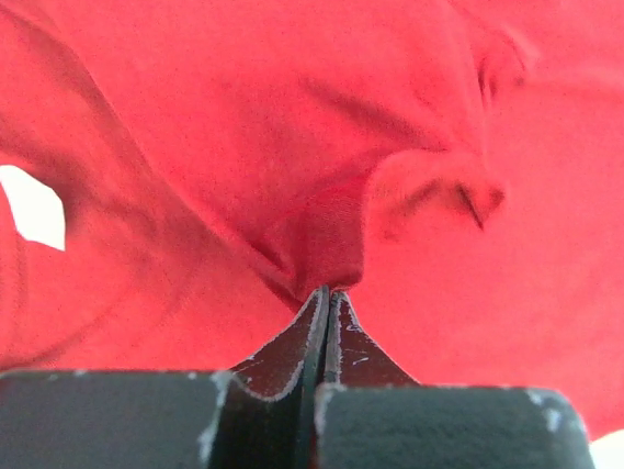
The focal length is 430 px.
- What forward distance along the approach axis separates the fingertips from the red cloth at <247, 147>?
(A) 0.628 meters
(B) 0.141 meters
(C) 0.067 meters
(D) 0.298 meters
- C
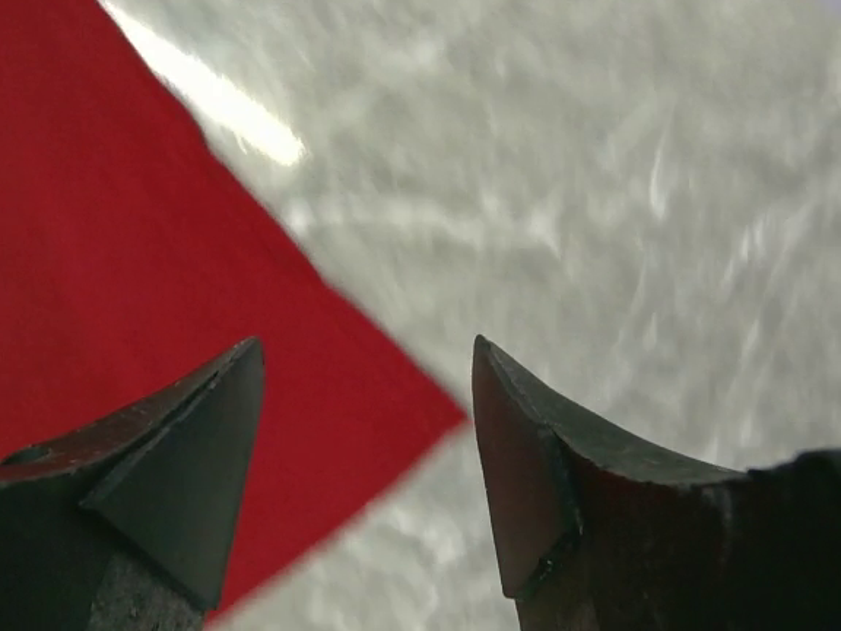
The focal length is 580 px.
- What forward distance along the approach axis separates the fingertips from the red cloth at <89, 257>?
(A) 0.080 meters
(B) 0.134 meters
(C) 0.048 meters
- B
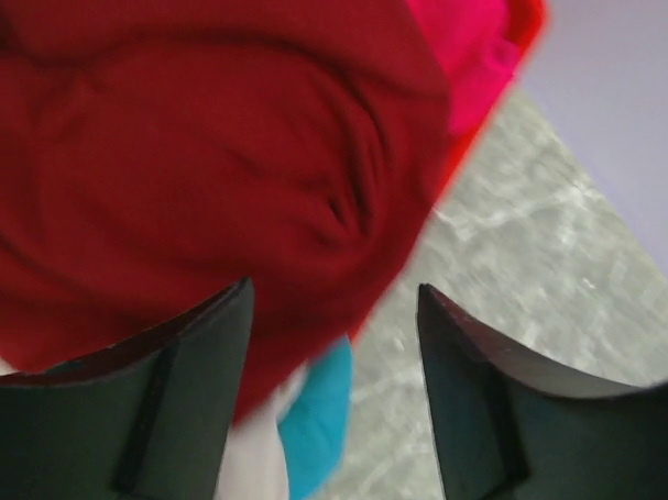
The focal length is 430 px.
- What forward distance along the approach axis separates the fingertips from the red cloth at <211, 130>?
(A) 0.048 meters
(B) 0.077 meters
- B
